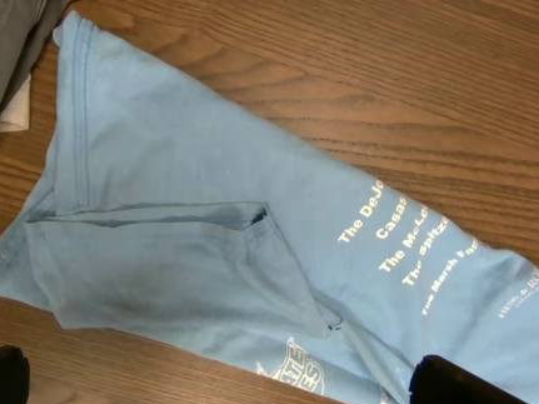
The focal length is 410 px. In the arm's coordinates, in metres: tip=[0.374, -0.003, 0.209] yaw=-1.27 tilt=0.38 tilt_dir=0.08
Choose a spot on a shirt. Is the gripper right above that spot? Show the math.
Shirt: at (196, 250)
Where the gripper would land: (197, 247)
Gap right in the image ≈ -0.001 m
Gap up in the image ≈ -0.003 m
Image right, in the arm's axes = (cos(yaw), sin(yaw)) = (cos(-1.27), sin(-1.27)) = (0.296, -0.955)
Image up, in the arm's axes = (-sin(yaw), cos(yaw)) = (0.955, 0.296)
Move = gap right × image right + gap up × image up = -0.001 × (0.296, -0.955) + (-0.003) × (0.955, 0.296) = (-0.003, 0.000) m
New position = tip + move = (0.374, -0.003) + (-0.003, 0.000) = (0.371, -0.003) m
Length of the move = √((-0.003)² + 0.000²) = 0.003 m
Lined up (within 0.02 m)? 0.003 < 0.02, so yes
